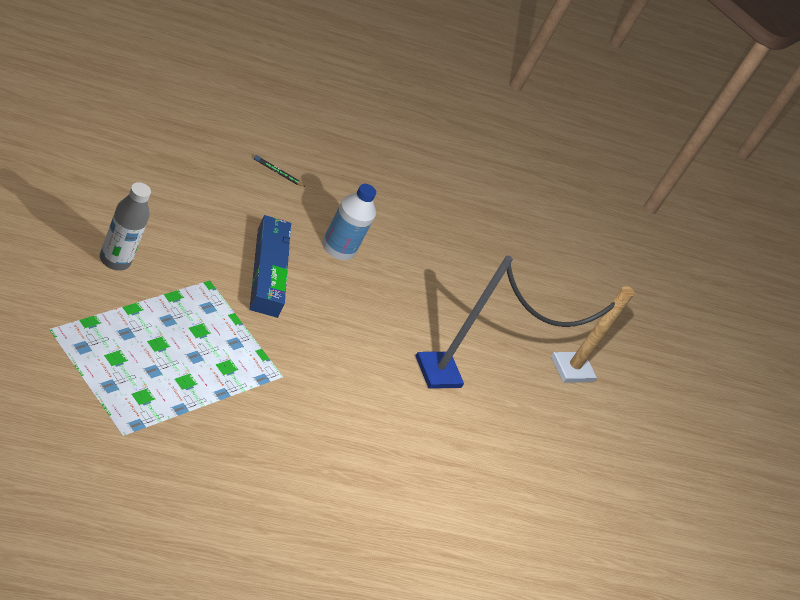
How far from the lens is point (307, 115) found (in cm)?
286.5

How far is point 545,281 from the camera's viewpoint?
9.205ft

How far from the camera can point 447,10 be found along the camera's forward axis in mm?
3281

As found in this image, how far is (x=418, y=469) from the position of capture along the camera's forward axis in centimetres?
238.7

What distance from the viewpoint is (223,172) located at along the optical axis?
2672 mm

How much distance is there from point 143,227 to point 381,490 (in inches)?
21.23

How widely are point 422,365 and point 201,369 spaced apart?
1.239 ft

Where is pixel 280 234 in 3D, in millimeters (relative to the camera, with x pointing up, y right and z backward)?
(108, -197, -2568)

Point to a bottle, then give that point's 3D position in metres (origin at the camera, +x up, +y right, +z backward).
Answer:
(350, 223), at (0.127, -0.082, -2.580)

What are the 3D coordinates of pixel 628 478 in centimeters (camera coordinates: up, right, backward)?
(-29.2, 37.4, -254.9)

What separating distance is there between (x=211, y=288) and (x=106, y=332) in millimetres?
212

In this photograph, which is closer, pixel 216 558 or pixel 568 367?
pixel 216 558

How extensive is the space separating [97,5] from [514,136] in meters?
0.838

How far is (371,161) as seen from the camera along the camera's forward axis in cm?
284.6

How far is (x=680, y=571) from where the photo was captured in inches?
96.60

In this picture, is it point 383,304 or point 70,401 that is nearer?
point 70,401

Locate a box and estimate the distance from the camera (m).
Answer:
[270,266], 2.509 m

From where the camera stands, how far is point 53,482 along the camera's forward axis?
2.120 m

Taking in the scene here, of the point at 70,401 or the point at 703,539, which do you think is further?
the point at 703,539
